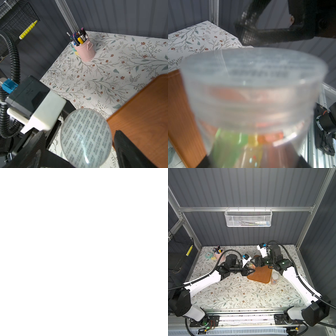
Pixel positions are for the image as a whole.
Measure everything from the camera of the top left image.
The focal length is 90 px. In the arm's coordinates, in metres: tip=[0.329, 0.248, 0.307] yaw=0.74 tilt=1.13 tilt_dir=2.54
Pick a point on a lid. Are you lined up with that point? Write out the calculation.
Lid: at (86, 138)
Spot straight below the gripper: (83, 136)
Gap right in the image: about 0.001 m
Gap up in the image: about -0.001 m
Image right, in the arm's axes = (cos(yaw), sin(yaw)) = (cos(0.74), sin(0.74)) = (0.738, 0.674)
Image up, in the arm's axes = (-sin(yaw), cos(yaw)) = (-0.674, 0.738)
Move = gap right * image right + gap up * image up = 0.001 * (0.738, 0.674) + (-0.001) * (-0.674, 0.738) = (0.001, 0.000) m
Target = tip + move = (0.329, 0.248) + (0.001, 0.000) = (0.330, 0.248) m
Length of the move = sqrt(0.001^2 + 0.000^2) = 0.001 m
Lined up (within 0.02 m)? 0.001 < 0.02, so yes
